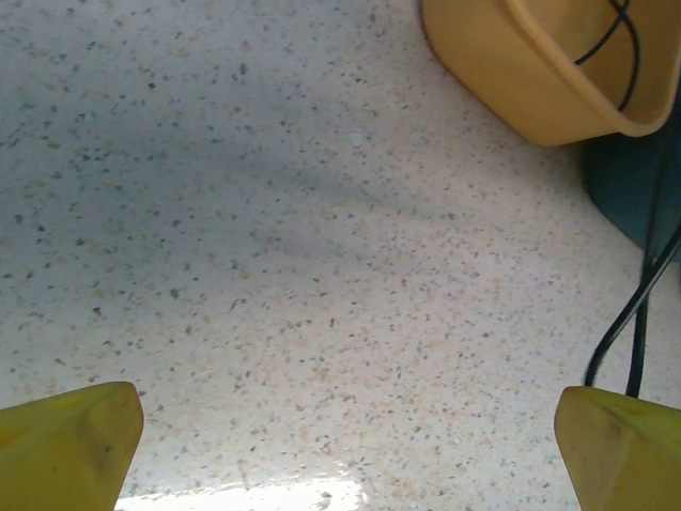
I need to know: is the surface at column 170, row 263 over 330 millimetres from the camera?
no

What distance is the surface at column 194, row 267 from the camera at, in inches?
~6.8 inches

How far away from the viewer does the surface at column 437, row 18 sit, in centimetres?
~22.4 centimetres

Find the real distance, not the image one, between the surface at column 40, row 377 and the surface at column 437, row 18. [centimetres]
~24.6 centimetres

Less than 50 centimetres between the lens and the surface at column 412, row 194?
yes

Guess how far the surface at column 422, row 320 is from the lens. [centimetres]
~22.7 centimetres

